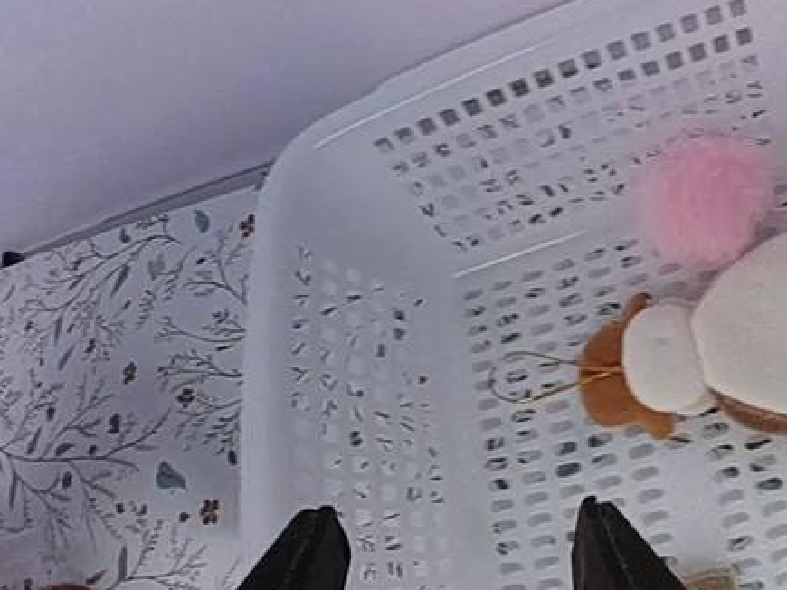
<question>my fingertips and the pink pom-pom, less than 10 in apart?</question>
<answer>yes</answer>
